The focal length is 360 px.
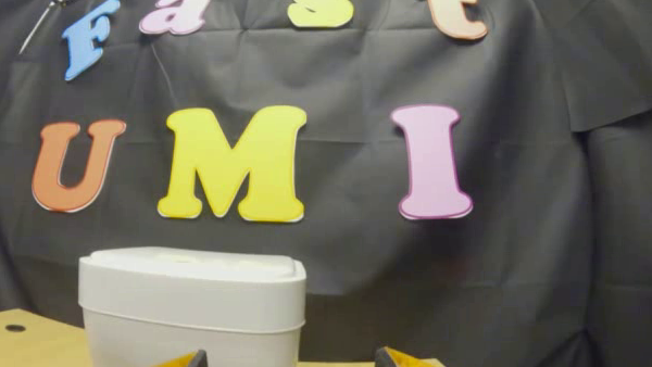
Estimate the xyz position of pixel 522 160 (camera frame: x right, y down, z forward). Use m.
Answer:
(0.477, -0.071, 0.743)

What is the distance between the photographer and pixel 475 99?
77.7 centimetres

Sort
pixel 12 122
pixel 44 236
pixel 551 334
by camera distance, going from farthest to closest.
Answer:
pixel 12 122
pixel 44 236
pixel 551 334

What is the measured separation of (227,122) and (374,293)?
578 mm

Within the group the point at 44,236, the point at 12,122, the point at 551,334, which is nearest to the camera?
the point at 551,334

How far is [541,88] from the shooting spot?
771 millimetres

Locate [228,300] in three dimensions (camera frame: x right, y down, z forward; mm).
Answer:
(-71, 98, 235)

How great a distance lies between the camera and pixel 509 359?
647mm

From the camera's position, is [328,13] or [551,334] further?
[328,13]

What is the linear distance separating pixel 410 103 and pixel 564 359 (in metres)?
0.854

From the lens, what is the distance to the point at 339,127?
81.4 cm

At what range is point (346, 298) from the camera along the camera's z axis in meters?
0.709

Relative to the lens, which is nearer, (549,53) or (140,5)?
(549,53)

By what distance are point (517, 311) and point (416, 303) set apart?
258 mm

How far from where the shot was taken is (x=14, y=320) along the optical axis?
56.2 cm

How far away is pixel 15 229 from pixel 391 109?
114.6cm

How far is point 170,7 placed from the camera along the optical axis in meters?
0.930

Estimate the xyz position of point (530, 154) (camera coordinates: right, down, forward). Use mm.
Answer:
(505, -88, 742)

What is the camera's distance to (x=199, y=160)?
79.9cm

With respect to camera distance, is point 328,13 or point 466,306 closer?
point 466,306

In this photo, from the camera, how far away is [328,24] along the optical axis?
90.0 cm

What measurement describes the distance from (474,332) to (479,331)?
0.014m

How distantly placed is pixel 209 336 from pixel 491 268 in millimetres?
669
